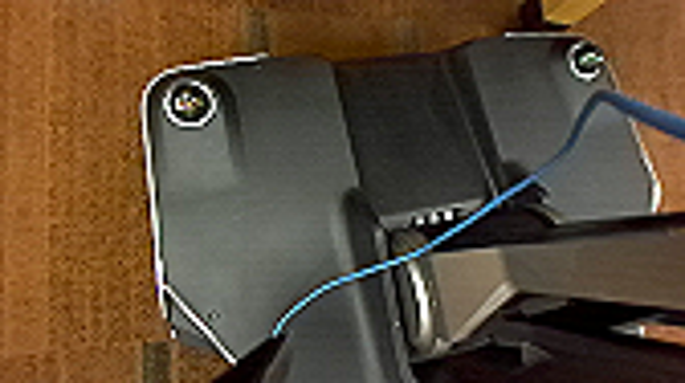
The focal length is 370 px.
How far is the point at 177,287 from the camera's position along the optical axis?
379 millimetres

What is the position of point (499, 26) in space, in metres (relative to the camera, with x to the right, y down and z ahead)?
(0.363, -0.382, 0.851)

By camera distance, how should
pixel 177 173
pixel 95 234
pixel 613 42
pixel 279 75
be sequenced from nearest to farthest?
pixel 177 173 < pixel 279 75 < pixel 95 234 < pixel 613 42

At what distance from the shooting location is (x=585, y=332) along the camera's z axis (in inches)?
8.98

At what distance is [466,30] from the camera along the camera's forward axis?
832 millimetres

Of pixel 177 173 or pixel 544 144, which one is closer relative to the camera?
pixel 177 173

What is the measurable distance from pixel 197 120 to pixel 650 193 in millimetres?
608

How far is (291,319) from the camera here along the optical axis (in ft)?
1.252

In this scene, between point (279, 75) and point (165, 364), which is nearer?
point (279, 75)

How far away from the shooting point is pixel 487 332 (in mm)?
283

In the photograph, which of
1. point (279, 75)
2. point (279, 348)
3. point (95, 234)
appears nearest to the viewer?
point (279, 348)

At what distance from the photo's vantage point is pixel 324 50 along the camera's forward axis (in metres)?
0.751

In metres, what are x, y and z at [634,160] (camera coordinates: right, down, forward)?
(0.413, -0.044, 0.522)

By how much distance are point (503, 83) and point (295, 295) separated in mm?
389

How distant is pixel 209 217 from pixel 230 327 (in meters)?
0.117

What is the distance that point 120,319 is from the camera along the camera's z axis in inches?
25.15

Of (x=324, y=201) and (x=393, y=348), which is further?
(x=324, y=201)

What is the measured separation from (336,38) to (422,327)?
618 millimetres

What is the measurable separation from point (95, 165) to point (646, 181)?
875mm

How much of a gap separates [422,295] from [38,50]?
765mm

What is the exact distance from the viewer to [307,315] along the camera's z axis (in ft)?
1.257

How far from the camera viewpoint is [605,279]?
182 mm

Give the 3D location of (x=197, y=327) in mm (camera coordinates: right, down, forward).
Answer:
(-148, 140, 380)
